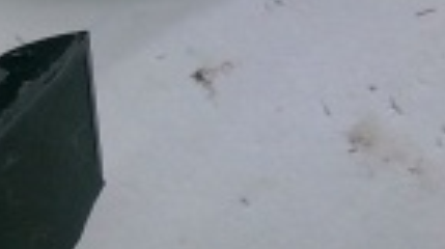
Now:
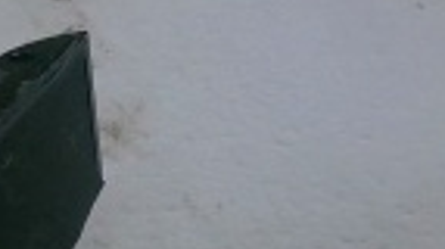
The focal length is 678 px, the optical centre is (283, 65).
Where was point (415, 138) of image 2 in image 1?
out of view
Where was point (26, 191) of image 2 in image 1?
on the gripper
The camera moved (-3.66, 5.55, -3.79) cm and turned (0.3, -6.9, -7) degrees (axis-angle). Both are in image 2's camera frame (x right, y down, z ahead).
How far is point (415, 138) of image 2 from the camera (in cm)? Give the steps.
Same point in image 1: out of view, so can't triangulate
Depth by eye ≈ 18.3 cm
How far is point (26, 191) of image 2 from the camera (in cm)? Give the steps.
Same point in image 1: it moves with the camera, so can't triangulate
Depth by eye ≈ 8.1 cm
